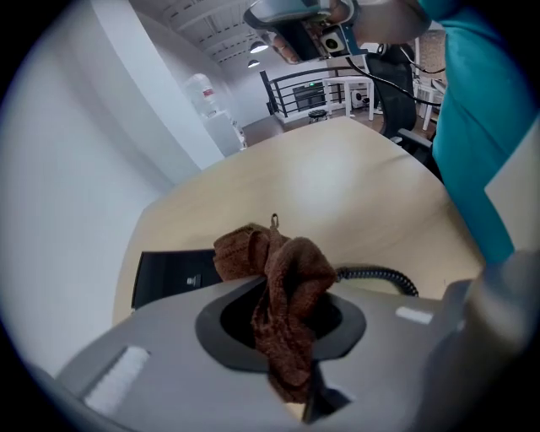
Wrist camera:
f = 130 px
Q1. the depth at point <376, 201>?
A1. 17.4 centimetres

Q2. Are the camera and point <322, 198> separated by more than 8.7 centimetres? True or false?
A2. True

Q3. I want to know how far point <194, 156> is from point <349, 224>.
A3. 87.3 centimetres

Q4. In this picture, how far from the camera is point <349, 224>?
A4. 16.9 centimetres

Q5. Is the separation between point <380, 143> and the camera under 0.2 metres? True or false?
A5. False

